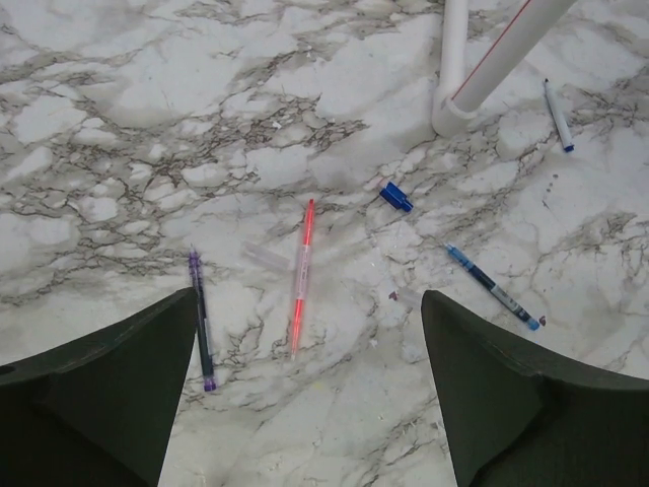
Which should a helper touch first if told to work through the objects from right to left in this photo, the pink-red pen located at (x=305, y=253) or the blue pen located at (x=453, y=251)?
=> the blue pen
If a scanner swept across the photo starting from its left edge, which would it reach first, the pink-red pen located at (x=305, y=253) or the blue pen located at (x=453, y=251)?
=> the pink-red pen
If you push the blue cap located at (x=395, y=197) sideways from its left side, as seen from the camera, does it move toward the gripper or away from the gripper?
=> away from the gripper
